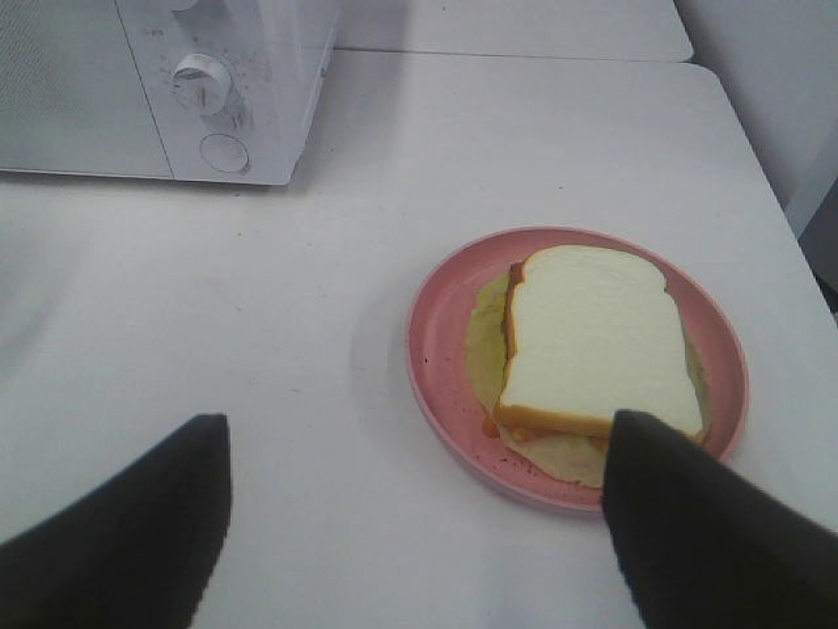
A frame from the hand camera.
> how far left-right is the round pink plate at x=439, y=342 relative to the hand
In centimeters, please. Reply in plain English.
Compared with the fingertips, the round pink plate at x=439, y=342 sits off to the side by 1.9 centimeters right.
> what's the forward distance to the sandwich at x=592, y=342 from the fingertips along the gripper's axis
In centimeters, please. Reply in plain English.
The approach-axis offset between the TCP and the sandwich at x=592, y=342 is 23.9 centimeters.
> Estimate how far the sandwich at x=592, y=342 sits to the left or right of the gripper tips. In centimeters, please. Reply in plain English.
Compared with the fingertips, the sandwich at x=592, y=342 sits off to the side by 10.5 centimeters right.
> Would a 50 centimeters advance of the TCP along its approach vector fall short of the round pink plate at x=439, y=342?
no
